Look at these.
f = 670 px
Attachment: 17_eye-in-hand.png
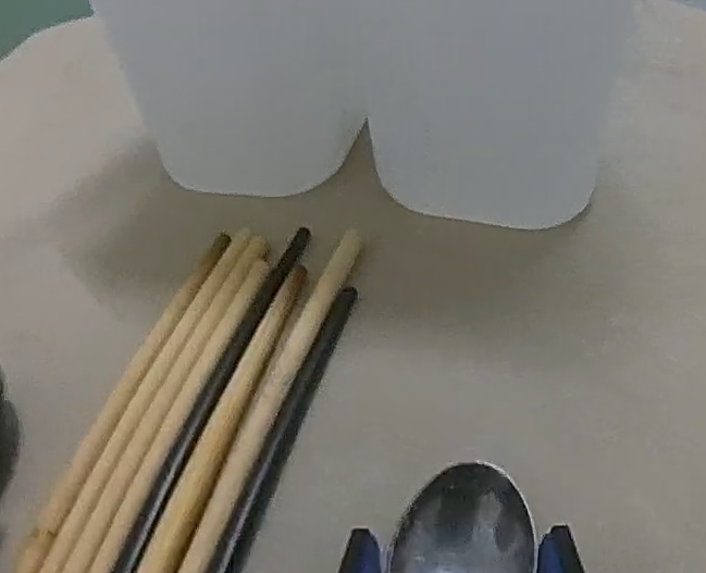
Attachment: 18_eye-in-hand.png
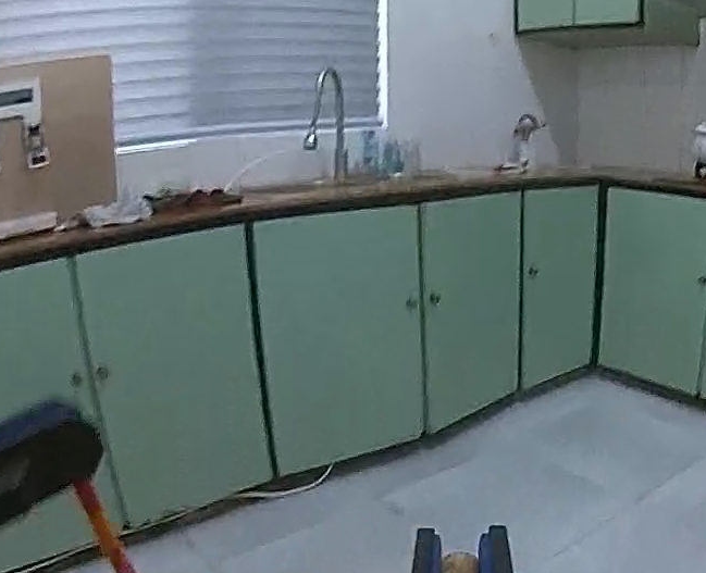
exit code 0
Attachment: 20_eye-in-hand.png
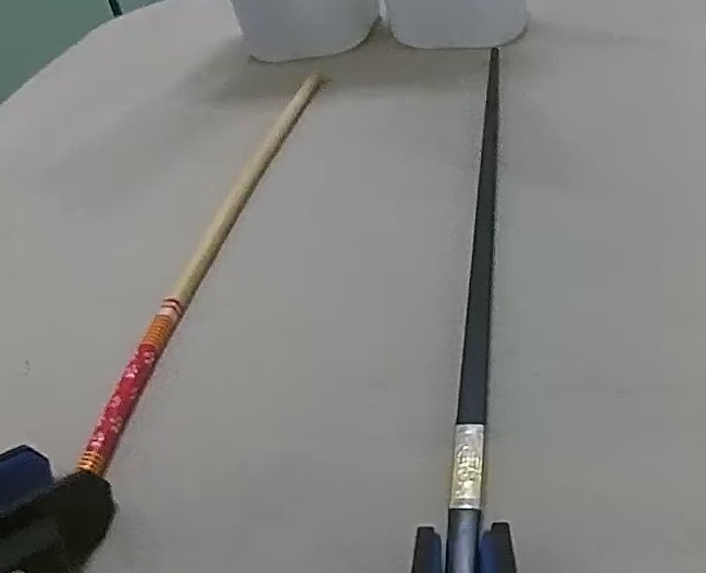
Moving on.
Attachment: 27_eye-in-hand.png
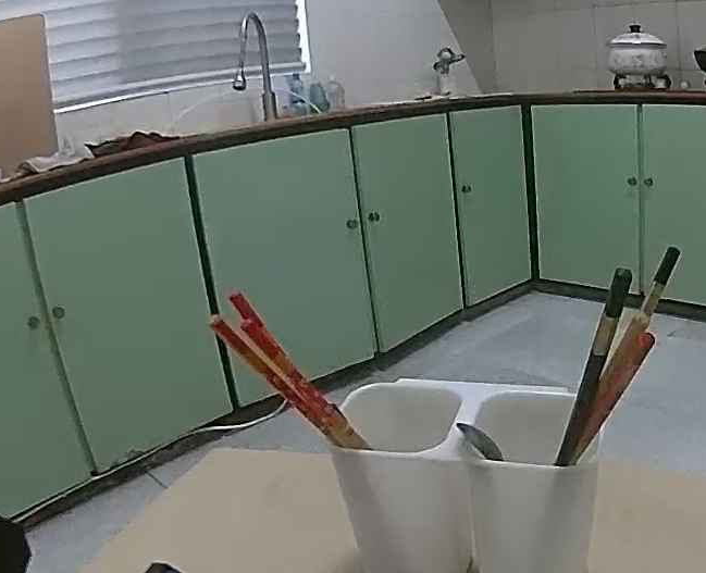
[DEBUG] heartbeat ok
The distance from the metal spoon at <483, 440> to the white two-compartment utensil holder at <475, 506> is 3.7 cm.
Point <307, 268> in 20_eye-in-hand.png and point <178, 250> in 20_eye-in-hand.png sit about 4.9 cm from each other.
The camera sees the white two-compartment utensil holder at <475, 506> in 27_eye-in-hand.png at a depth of 32.7 cm.
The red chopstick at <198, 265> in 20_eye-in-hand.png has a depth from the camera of 19.4 cm.
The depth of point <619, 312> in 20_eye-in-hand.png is 14.8 cm.
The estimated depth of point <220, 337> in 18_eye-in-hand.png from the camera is 153.3 cm.
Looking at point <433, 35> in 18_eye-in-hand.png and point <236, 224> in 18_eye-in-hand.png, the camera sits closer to point <236, 224> in 18_eye-in-hand.png.
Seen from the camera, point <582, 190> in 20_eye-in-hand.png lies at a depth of 18.6 cm.
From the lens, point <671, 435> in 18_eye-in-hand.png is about 185.6 cm away.
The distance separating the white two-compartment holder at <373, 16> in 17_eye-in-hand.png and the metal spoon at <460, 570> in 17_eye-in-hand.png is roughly 11.3 cm.
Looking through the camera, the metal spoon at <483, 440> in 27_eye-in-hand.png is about 32.0 cm away.
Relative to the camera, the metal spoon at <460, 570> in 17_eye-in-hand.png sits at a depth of 11.5 cm.
